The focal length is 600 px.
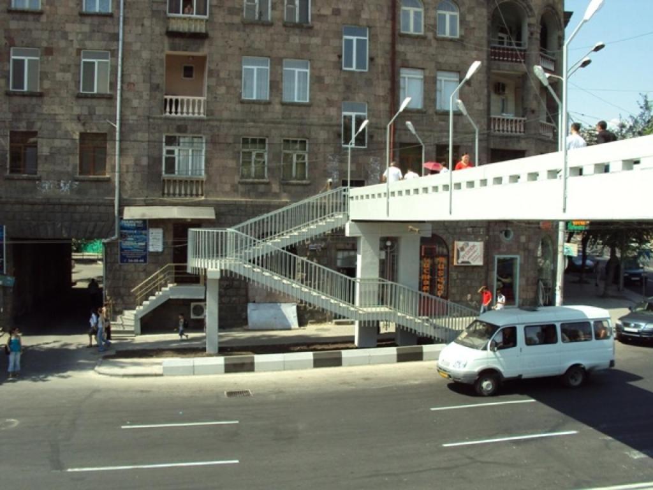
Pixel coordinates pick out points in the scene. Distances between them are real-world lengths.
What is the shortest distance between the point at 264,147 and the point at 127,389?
41.9ft

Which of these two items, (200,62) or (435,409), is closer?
(435,409)

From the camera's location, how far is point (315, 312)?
25.3 metres

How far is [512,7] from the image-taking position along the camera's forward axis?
2888cm

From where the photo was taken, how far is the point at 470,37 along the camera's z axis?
27.1 metres

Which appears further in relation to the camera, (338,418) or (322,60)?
(322,60)

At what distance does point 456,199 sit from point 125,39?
16697 mm

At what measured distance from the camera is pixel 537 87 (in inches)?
1127

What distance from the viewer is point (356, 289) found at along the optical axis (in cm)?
1988

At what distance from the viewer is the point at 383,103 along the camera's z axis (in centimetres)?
2602

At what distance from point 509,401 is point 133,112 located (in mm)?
17894

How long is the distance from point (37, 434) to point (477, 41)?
23.7 m

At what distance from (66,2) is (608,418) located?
23.5m

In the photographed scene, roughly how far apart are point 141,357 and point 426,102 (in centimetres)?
1612

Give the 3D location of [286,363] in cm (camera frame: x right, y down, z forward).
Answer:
(-114, 334, 1702)

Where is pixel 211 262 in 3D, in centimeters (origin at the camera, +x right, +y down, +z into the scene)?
(-347, 53, 1816)

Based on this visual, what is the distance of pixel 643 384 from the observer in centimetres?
1544

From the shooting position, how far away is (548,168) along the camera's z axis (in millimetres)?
10211

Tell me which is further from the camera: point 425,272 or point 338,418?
point 425,272

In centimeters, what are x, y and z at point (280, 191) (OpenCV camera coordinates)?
(-190, -222, 2517)

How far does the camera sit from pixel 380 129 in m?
26.1
